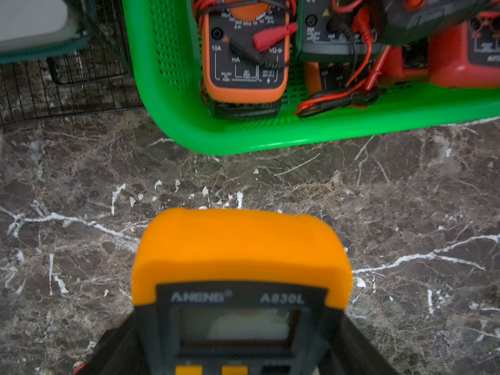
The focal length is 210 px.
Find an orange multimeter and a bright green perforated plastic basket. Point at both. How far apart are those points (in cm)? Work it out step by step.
Orange multimeter: at (240, 81), depth ≈ 18.1 cm
Bright green perforated plastic basket: at (161, 25), depth ≈ 19.2 cm
Gap across the image ≈ 9.0 cm
Depth gap = 19.2 − 18.1 = 1.1 cm
Straight-line distance = √(gap across the image² + depth gap²) = √(9.0² + 1.1²) = 9.1 cm
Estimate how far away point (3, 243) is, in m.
0.270
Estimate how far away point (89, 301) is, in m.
0.286
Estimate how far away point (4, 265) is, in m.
0.274
